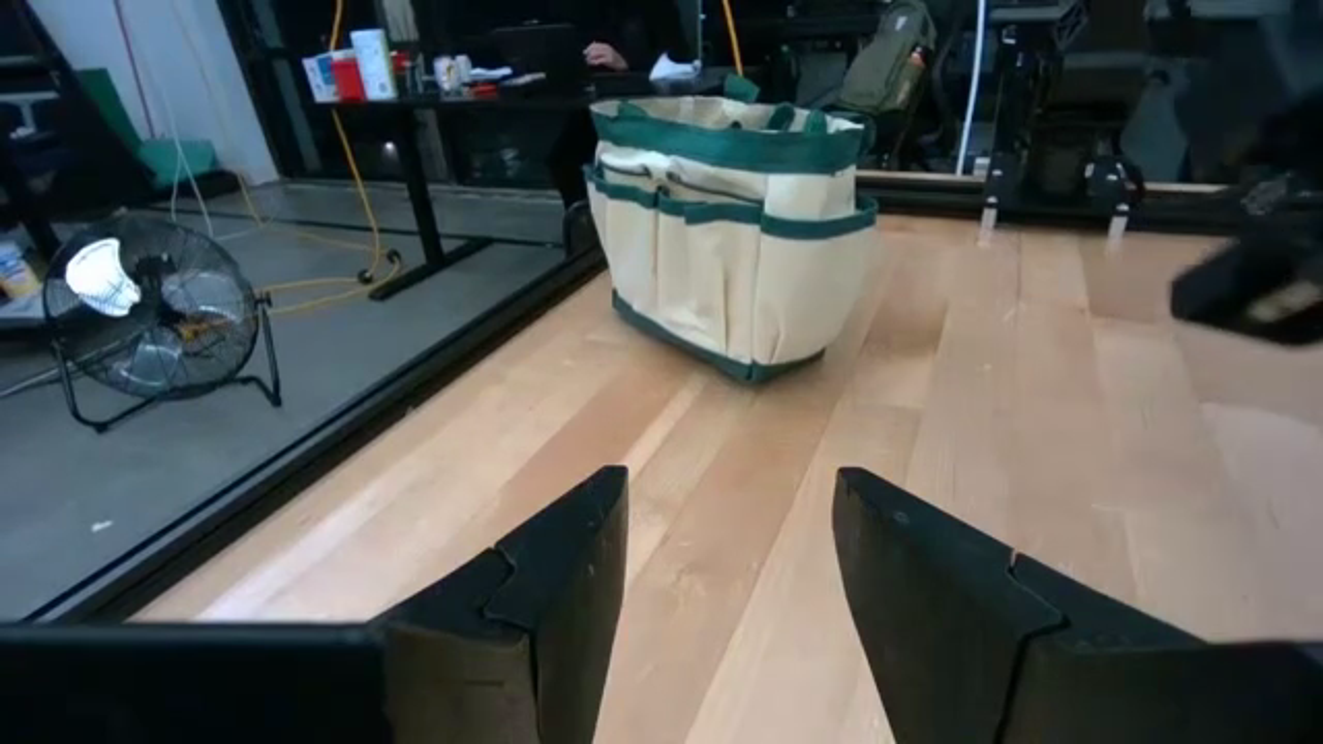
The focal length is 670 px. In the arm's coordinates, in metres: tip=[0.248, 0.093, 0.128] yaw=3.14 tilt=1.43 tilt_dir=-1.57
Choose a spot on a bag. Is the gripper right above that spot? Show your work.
Bag: at (722, 228)
Spot straight below the gripper: below the picture
Error right in the picture ≈ 0.017 m
Error up in the picture ≈ 0.268 m
Picture right, in the arm's axes = (cos(yaw), sin(yaw)) = (cos(3.14), sin(3.14)) = (-1.000, 0.002)
Picture up, in the arm's axes = (-sin(yaw), cos(yaw)) = (-0.002, -1.000)
Move = error right × picture right + error up × picture up = 0.017 × (-1.000, 0.002) + 0.268 × (-0.002, -1.000) = (-0.018, -0.268) m
New position = tip + move = (0.248, 0.093) + (-0.018, -0.268) = (0.230, -0.175) m
Length of the move = √((-0.018)² + (-0.268)²) = 0.269 m
Lined up (within 0.02 m)? 0.269 ≥ 0.02, so no
